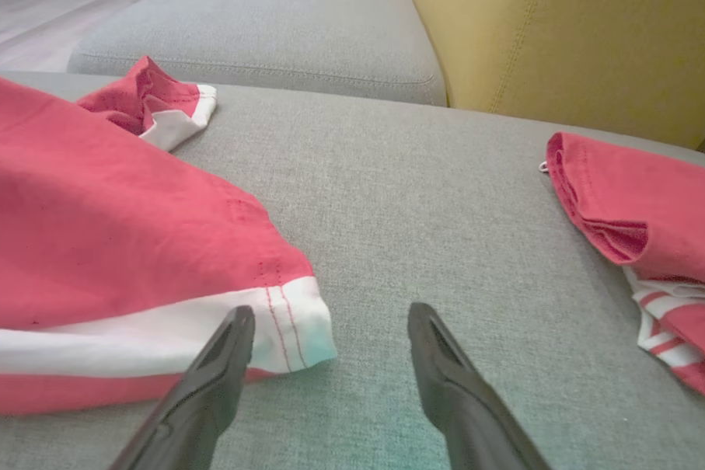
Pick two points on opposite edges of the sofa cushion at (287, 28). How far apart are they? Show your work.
Real span: about 49.3 cm
Edges: (118, 13), (427, 41)
Span in the image = sqrt((427 - 118)^2 + (41 - 13)^2) = 310 px
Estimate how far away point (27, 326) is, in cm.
13.4
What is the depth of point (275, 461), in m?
0.130
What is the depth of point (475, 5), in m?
0.516
